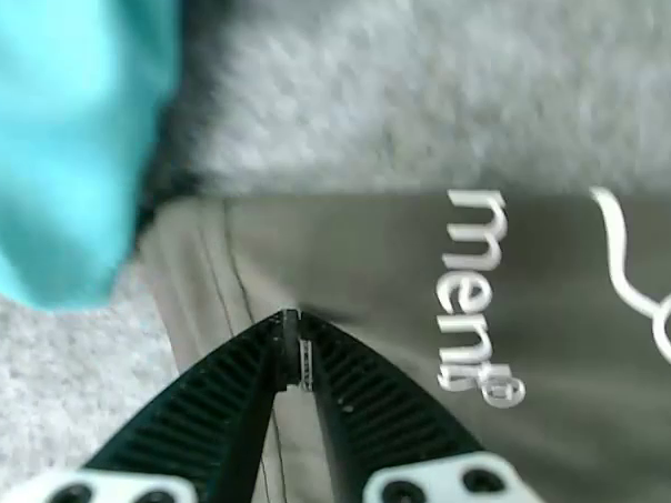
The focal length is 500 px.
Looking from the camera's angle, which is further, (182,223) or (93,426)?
(93,426)

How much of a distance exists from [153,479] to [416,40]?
0.105 metres

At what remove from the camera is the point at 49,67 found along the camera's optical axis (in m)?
0.115

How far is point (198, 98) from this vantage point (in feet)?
0.412

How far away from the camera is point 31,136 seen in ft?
0.393

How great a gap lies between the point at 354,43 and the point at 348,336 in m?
0.069

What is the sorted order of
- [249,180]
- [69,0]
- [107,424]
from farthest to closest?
[107,424] > [249,180] > [69,0]

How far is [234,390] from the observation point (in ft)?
0.324

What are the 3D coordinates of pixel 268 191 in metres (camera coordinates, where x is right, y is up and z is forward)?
(-0.018, 0.016, 0.134)

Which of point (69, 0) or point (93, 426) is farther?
point (93, 426)

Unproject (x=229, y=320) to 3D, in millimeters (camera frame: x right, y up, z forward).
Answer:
(-30, -19, 141)

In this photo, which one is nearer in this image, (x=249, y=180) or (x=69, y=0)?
(x=69, y=0)

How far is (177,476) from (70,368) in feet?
0.349

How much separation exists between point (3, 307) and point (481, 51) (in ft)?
0.507

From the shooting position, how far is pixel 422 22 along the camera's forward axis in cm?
11.8

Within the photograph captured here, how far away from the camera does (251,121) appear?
128mm

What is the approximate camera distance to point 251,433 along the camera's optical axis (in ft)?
0.317

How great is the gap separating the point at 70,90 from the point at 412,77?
81mm

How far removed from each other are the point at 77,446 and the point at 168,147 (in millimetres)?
120

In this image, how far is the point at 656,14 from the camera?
117 mm

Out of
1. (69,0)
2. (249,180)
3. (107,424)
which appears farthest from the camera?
(107,424)

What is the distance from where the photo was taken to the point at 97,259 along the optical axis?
0.452 ft

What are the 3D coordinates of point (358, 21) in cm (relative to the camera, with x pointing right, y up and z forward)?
(0.5, 5.3, 11.7)
